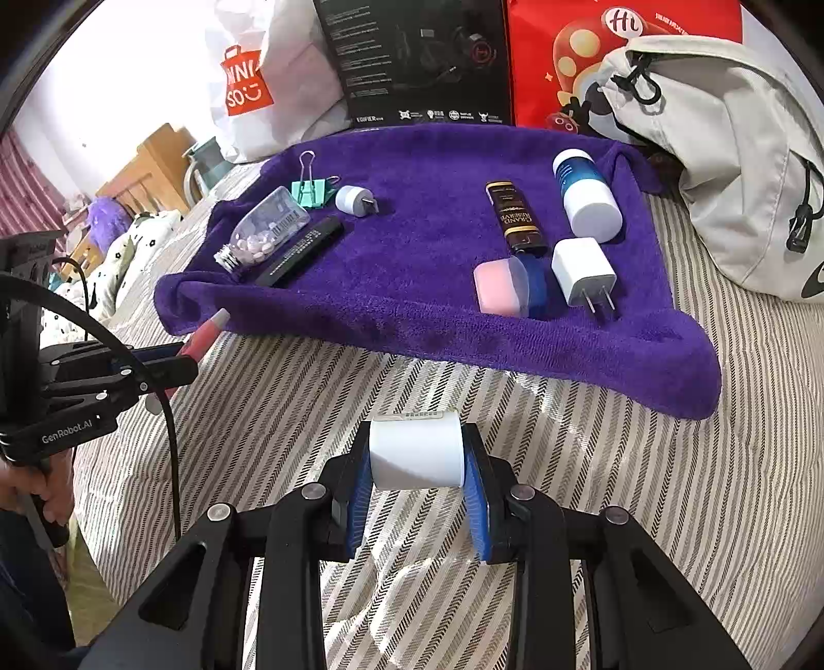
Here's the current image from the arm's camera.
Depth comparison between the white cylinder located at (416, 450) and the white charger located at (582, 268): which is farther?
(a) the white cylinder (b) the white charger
b
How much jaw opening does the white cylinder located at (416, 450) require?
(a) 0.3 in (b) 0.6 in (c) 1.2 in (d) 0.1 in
c
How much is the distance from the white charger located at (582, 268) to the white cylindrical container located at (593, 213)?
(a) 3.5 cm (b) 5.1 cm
b
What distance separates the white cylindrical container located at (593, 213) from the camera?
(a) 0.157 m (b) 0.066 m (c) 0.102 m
a
